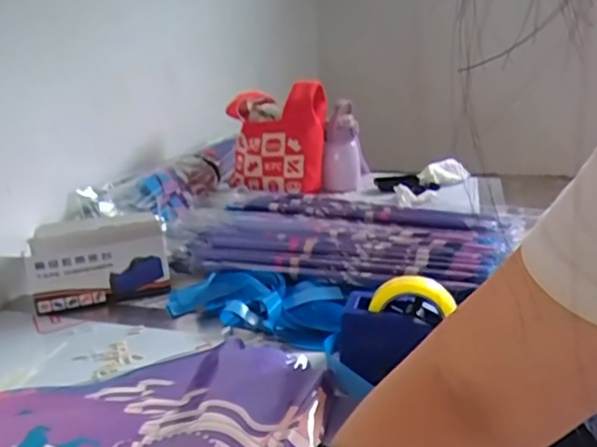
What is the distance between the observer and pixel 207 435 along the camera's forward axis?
63.4 centimetres

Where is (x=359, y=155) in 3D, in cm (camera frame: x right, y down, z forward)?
(16.8, -18.8, 163.1)

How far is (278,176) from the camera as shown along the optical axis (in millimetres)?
1487

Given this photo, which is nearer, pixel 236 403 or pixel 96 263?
pixel 236 403

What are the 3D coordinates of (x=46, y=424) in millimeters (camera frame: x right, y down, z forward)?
(-299, 239, 697)

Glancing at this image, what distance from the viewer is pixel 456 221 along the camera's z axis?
1.108 m

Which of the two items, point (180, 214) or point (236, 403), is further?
point (180, 214)

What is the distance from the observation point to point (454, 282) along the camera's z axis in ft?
2.849

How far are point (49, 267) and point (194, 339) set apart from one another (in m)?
0.266

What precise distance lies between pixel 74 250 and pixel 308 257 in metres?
0.371

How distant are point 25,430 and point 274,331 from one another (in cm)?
34.7

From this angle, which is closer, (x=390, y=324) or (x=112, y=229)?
(x=390, y=324)

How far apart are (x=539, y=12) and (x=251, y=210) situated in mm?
1521

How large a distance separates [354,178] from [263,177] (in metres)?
0.272

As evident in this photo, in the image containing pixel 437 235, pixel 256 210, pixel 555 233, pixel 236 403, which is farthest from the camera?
pixel 256 210

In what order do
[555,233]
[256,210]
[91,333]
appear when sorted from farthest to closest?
[256,210] → [91,333] → [555,233]

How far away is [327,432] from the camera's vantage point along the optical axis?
2.114 ft

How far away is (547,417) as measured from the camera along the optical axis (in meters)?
0.301

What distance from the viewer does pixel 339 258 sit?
97.2cm

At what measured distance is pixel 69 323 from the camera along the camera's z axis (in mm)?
928

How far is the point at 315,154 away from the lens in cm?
151.2

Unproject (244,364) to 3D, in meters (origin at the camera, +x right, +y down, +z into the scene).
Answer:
(-0.072, 0.188, 0.779)

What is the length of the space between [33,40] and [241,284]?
18.95 inches
